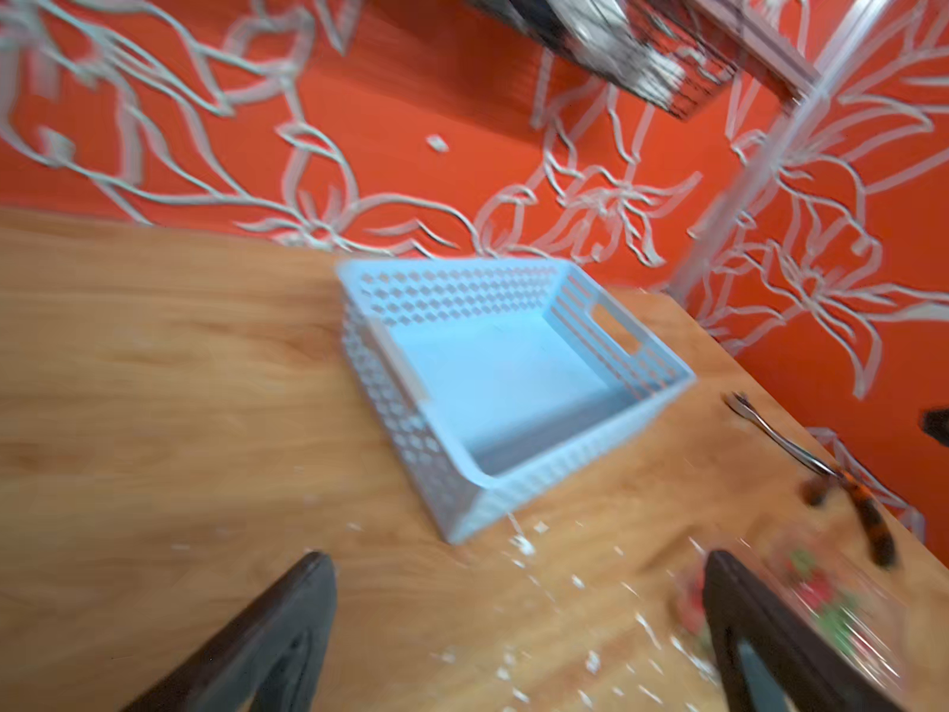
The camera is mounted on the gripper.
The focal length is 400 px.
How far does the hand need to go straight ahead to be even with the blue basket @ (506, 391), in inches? 10.9
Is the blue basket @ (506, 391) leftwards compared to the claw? yes
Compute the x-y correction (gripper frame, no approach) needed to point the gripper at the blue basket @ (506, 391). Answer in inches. 0.4 to the left, 5.2 down
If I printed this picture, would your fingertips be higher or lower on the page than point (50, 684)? higher
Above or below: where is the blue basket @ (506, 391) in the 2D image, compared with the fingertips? above
